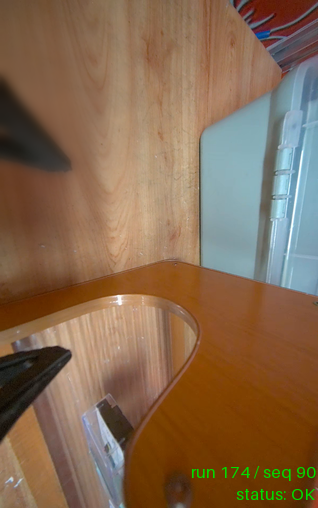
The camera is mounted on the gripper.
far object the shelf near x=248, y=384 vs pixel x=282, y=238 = pixel x=282, y=238
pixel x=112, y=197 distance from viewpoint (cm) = 18
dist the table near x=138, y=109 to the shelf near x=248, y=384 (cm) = 23
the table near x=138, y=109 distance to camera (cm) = 18
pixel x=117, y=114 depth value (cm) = 16
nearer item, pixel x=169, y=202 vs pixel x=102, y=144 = pixel x=102, y=144
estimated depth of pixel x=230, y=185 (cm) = 20
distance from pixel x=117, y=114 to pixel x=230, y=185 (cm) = 13
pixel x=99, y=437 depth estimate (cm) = 16
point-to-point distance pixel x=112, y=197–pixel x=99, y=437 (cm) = 22
